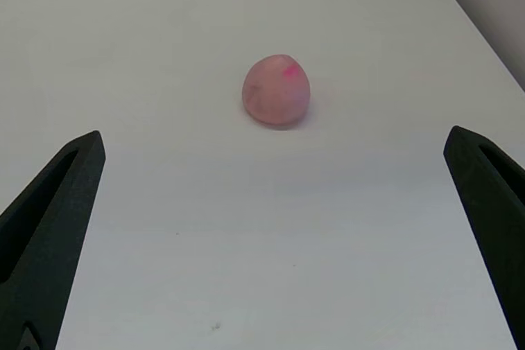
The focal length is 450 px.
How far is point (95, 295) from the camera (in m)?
0.271
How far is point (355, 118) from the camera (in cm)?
39.8
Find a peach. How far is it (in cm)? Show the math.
Position in the image: (276, 91)
Edge pixels: (273, 126), (279, 54)
Size in pixels = sqrt((279 - 273)^2 + (126 - 54)^2) = 72 px
True size: about 6.3 cm
Depth = focal length * true size / size in pixels = 450 * 6.3 / 72 = 39.4 cm
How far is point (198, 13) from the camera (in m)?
0.557
